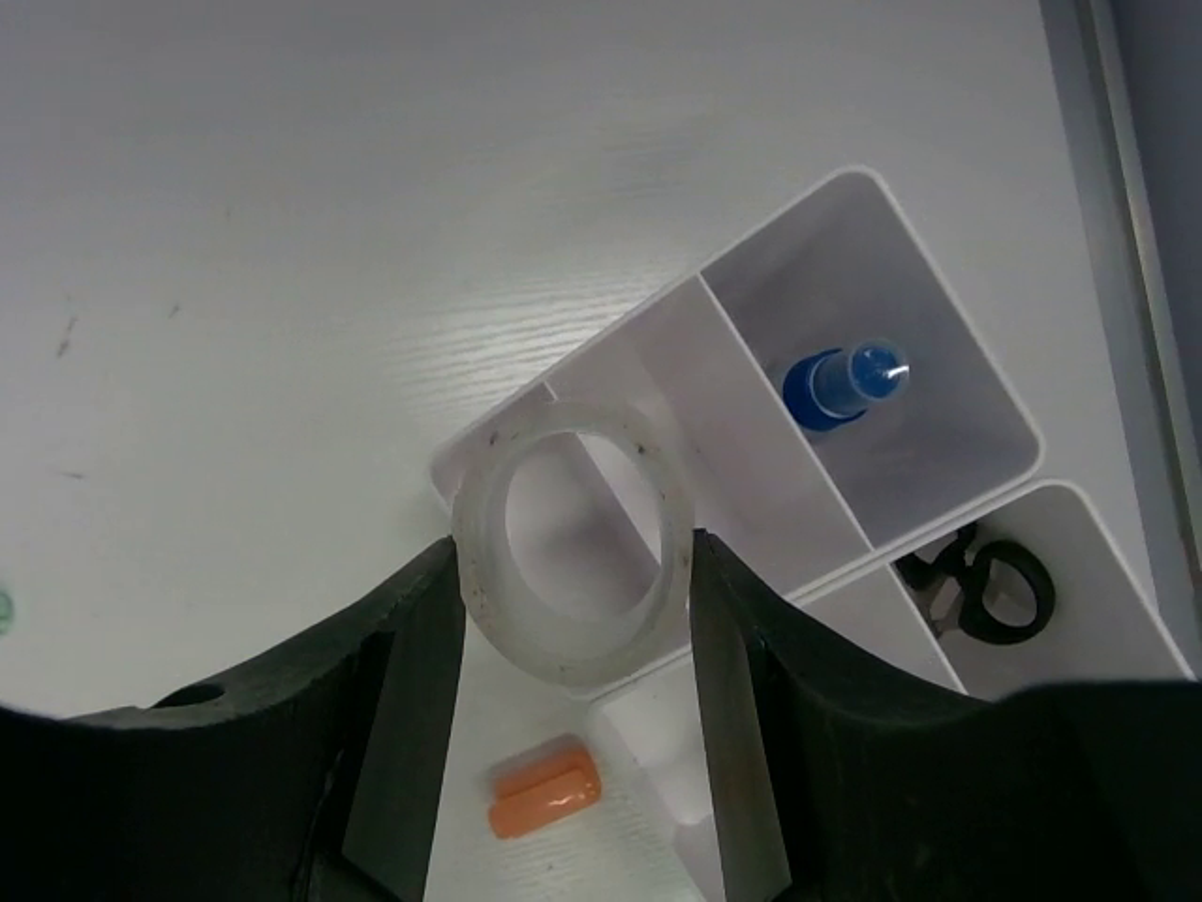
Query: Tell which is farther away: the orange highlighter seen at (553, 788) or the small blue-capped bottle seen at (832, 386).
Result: the orange highlighter
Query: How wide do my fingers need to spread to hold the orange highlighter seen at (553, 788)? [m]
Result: ~0.023 metres
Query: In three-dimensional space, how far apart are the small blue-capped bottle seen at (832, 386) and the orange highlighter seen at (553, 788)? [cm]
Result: ~19.4 centimetres
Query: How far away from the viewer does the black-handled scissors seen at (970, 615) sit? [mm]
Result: ~256 millimetres
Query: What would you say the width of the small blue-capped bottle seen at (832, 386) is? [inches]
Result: ~0.8 inches
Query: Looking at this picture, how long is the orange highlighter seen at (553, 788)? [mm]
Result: ~46 millimetres
